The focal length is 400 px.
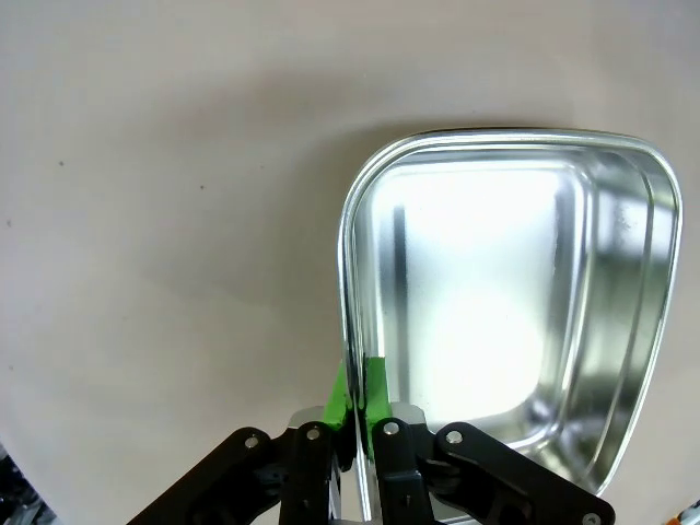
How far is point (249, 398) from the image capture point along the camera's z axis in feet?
0.608

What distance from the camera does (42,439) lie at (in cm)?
19.6

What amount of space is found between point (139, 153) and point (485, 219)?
0.149 m

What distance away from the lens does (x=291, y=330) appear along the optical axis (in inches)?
6.87

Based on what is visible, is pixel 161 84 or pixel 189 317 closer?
pixel 161 84

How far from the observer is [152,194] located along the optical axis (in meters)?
0.153

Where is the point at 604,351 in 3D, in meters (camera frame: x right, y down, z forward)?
(0.126, 0.041, 0.166)

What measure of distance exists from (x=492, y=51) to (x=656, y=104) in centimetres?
9.8

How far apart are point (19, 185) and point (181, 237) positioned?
9.9cm

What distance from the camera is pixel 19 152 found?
5.56 inches

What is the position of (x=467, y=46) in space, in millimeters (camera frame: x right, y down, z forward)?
(48, -91, 140)

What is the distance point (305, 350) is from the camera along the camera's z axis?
178mm

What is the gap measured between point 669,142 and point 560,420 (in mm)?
163

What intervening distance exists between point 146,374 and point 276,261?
9.4 cm

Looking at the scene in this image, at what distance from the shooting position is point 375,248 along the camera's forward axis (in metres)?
0.160

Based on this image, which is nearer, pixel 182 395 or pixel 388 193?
pixel 388 193

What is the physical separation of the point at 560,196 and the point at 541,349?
76 millimetres

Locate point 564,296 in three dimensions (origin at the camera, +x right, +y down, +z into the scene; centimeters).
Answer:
(10.3, 1.3, 17.1)

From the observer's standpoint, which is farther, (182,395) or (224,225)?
(182,395)

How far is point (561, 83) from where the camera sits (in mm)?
145

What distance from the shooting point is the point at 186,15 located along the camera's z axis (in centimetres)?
13.0
